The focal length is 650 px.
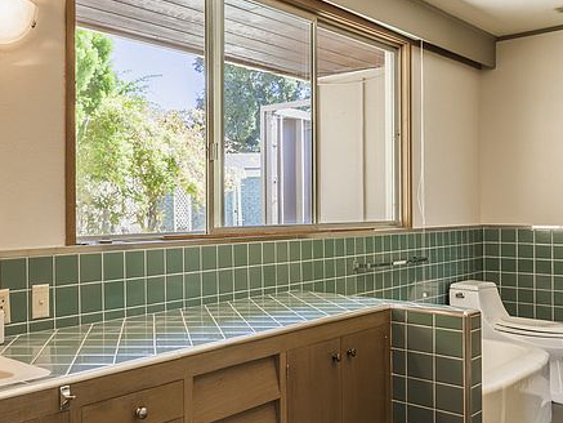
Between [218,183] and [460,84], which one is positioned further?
[460,84]

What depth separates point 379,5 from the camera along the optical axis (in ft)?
13.0

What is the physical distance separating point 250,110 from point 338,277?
3.44 feet

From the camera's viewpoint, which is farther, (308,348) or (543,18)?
(543,18)

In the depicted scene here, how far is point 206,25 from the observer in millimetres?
2931

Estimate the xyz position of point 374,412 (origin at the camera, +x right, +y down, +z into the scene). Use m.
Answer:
(0.35, 0.83, 2.93)

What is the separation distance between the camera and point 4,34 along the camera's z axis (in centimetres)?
198

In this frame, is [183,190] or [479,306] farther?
[479,306]

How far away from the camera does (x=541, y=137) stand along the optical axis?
17.9 ft

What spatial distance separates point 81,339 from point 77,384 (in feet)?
1.41

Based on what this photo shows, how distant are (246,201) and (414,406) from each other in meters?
1.15

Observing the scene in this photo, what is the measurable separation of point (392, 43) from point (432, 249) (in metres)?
1.40

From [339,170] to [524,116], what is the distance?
188 centimetres

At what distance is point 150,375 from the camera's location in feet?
6.06

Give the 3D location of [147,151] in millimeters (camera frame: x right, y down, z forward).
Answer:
(-565, -252, 2683)

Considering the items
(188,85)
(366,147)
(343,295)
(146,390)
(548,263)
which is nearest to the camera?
(146,390)

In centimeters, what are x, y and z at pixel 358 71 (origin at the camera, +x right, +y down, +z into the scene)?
(46, -91, 444)

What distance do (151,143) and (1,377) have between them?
4.40ft

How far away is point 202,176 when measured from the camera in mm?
2911

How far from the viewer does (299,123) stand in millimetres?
3648

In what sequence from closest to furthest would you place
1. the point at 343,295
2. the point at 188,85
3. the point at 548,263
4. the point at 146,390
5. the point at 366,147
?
the point at 146,390 → the point at 188,85 → the point at 343,295 → the point at 366,147 → the point at 548,263

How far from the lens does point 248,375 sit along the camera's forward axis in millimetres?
2238

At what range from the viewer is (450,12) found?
4.75m
